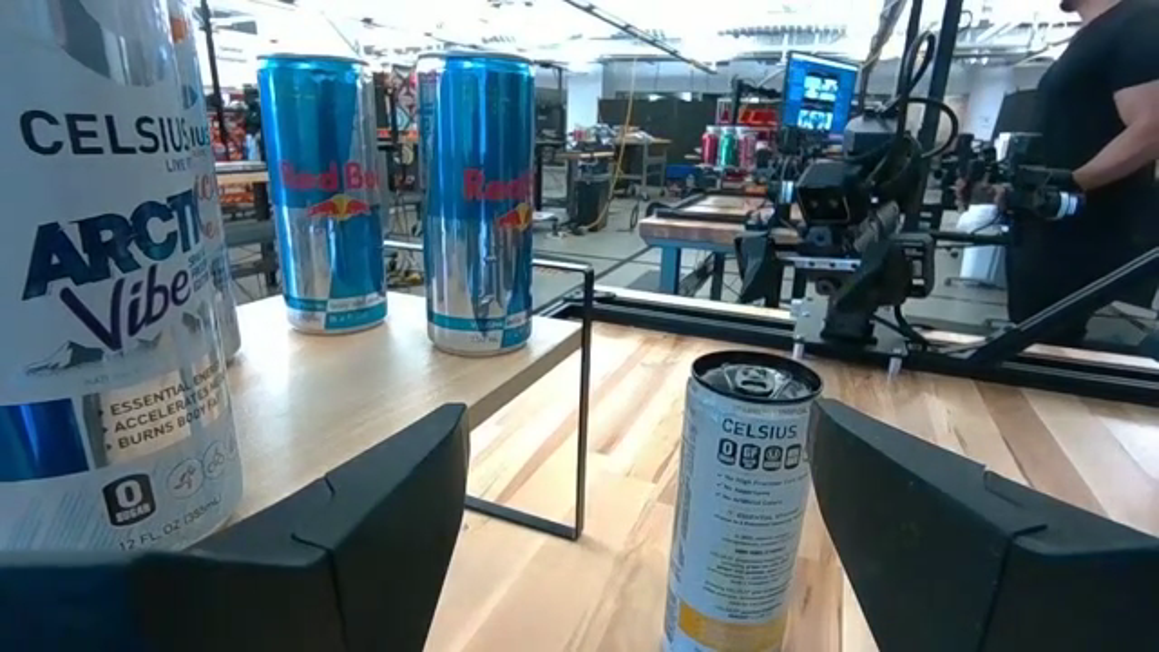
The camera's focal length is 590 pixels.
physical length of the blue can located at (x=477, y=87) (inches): 5.3
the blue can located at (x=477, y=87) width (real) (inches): 1.9
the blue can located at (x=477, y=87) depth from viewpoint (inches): 9.8
